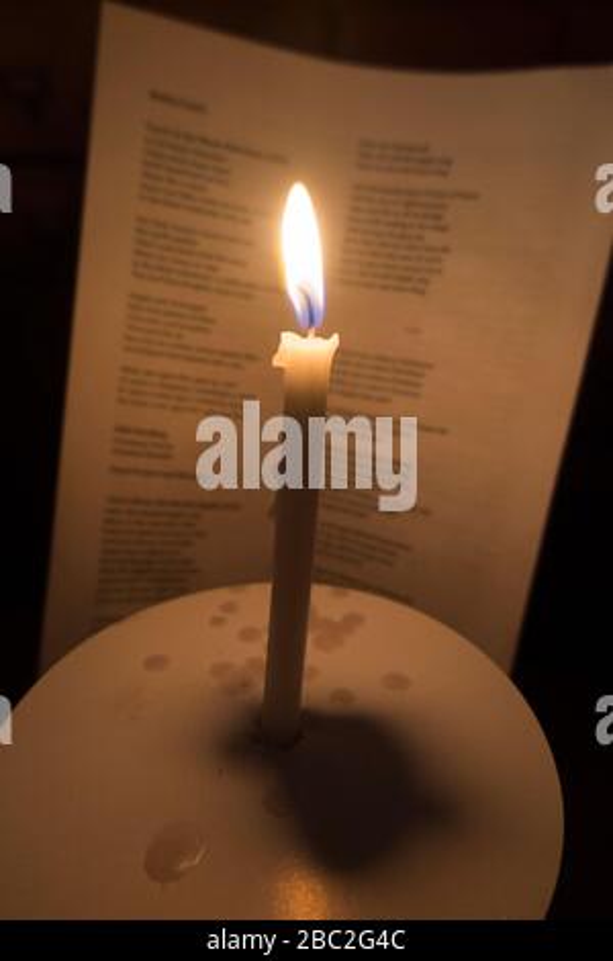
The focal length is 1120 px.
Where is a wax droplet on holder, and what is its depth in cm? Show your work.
Location: (174, 851)
Opposite edges: (152, 880), (197, 827)
Size in pixels = √((197 - 152)² + (880 - 827)²) = 70 px
Actual size ≈ 1.6 cm
Distance from the camera = focal length · actual size / size in pixels = 1120 · 1.6 / 70 = 25.6 cm
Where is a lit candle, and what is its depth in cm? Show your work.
Location: (303, 499)
Opposite edges: (283, 741), (307, 193)
Size in pixels = √((307 - 283)² + (741 - 193)²) = 549 px
Actual size ≈ 13.2 cm
Distance from the camera = focal length · actual size / size in pixels = 1120 · 13.2 / 549 = 26.9 cm
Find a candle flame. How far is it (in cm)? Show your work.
Location: (303, 258)
Opposite edges: (297, 185), (309, 330)
Size in pixels = √((309 - 297)² + (330 - 185)²) = 145 px
Actual size ≈ 3.5 cm
Distance from the camera = focal length · actual size / size in pixels = 1120 · 3.5 / 145 = 27.0 cm
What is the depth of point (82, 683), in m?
0.291
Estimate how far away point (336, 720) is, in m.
0.287
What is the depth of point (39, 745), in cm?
27.3
